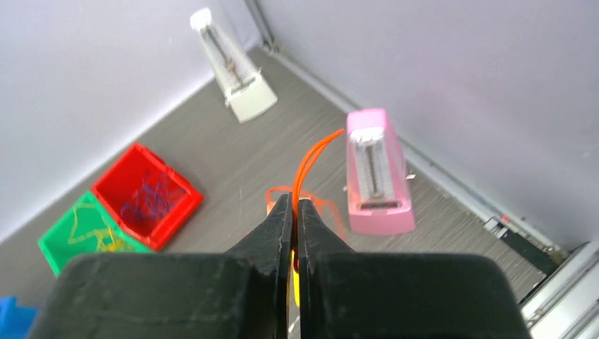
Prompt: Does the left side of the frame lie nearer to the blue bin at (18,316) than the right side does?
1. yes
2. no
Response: 1

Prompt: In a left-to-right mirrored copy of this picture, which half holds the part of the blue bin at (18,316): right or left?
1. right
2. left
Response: 1

